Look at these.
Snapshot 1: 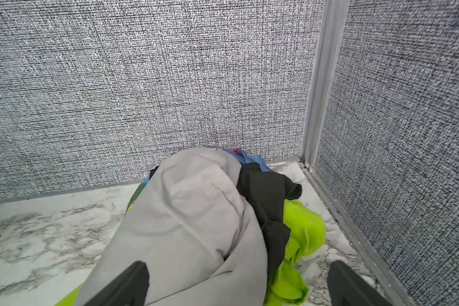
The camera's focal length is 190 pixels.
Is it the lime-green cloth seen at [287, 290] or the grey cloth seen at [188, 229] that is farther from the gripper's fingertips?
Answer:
the lime-green cloth
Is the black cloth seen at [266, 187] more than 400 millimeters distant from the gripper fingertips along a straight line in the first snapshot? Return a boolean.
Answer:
false
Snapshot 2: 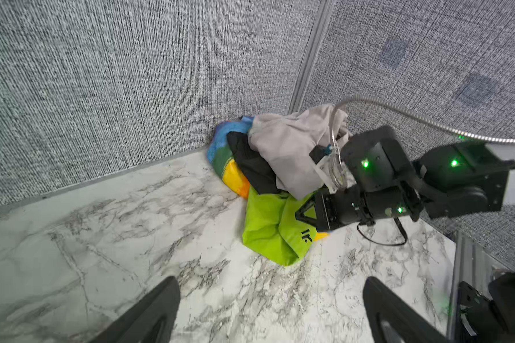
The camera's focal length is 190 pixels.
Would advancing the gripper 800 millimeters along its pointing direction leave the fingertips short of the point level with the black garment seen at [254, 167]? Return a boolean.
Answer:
false
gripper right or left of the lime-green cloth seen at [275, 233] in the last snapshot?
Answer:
left
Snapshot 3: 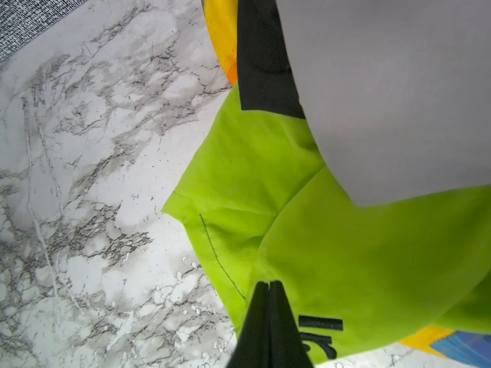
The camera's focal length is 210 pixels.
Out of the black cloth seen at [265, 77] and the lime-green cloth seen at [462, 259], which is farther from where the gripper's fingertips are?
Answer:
the black cloth
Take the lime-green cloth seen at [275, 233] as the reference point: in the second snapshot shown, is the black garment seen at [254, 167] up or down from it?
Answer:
up
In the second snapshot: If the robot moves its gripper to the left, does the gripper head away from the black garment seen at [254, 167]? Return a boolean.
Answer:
false
